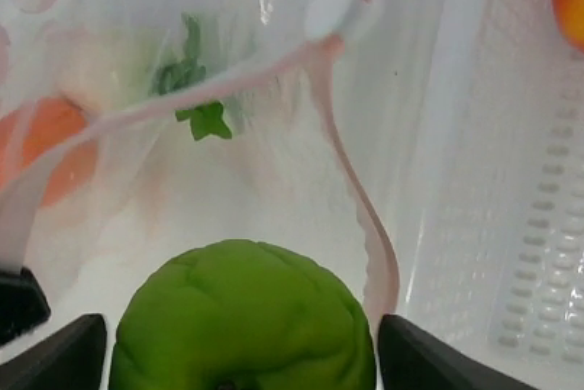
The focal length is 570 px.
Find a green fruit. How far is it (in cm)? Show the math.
Location: (242, 379)
Endpoints: (110, 370), (374, 370)
Apparent size = 374 - 110 = 264 px
True size ≈ 6.0 cm
Depth = focal length · true size / apparent size = 570 · 6.0 / 264 = 13.0 cm
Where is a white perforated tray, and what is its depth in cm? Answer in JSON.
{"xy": [551, 202], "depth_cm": 29.4}
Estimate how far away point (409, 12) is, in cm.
31.7
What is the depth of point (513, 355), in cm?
30.9
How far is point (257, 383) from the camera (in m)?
0.121
